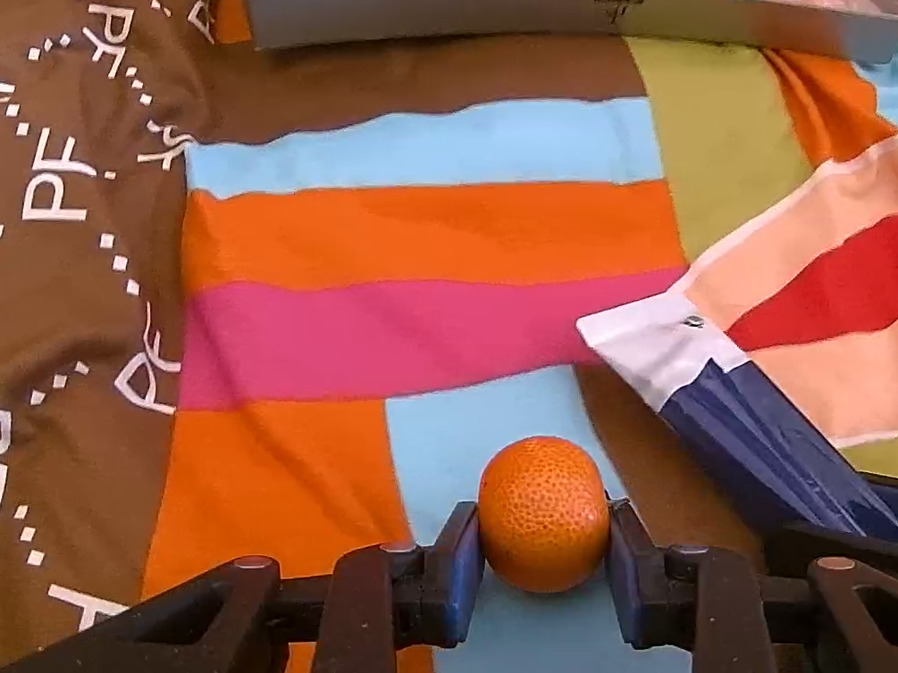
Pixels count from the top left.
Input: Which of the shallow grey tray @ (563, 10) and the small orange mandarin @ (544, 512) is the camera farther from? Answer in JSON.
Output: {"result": "shallow grey tray"}
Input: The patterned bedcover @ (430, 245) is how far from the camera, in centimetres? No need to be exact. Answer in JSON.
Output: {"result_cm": 23}
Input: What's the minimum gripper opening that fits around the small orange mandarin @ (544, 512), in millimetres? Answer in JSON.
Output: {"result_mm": 28}
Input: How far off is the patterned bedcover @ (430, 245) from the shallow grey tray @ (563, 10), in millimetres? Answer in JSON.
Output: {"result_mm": 136}
